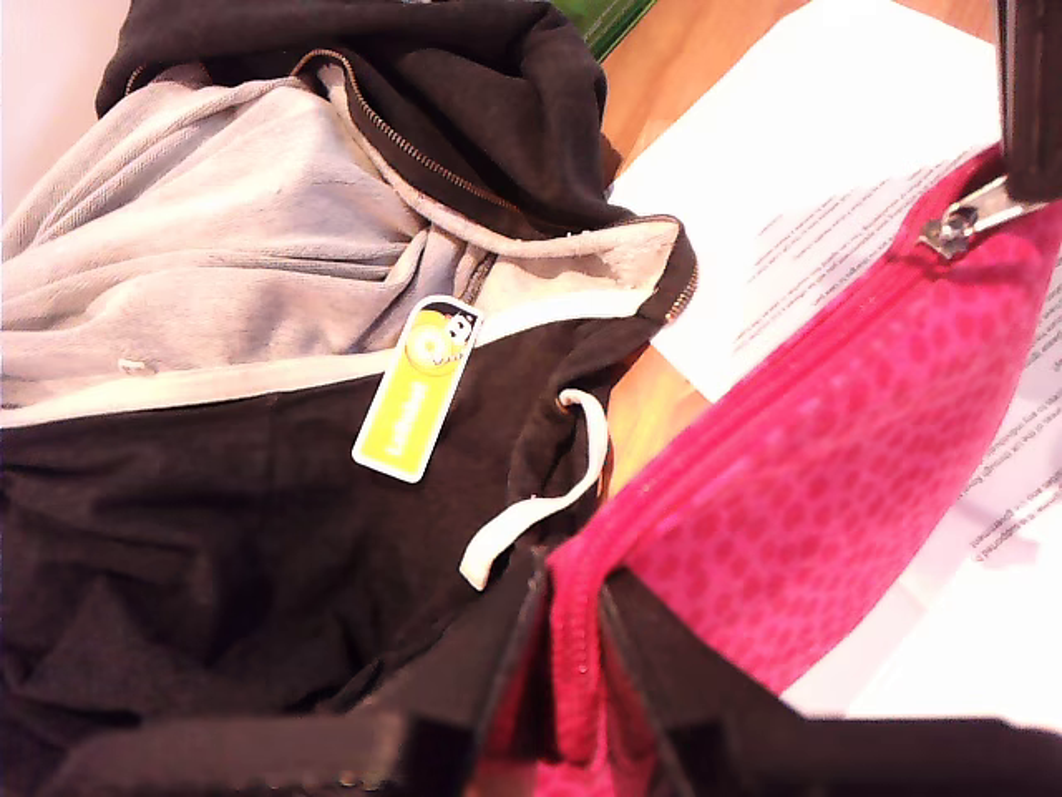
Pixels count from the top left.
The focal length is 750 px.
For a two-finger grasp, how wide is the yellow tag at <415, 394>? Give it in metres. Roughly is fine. My estimate is 0.04 m.
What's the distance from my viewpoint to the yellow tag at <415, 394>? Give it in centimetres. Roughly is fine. It's about 38 cm away.
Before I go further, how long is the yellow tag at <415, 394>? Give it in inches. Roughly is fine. About 4 in.
